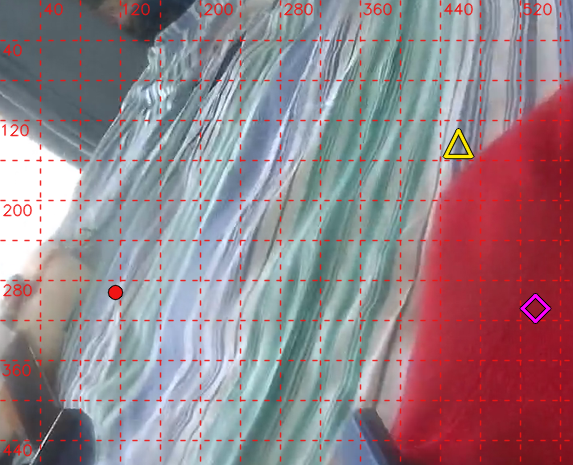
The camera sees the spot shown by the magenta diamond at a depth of 134 mm.
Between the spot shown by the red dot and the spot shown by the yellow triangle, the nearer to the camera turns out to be the spot shown by the yellow triangle.
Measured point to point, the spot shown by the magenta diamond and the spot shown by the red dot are 424 mm apart.
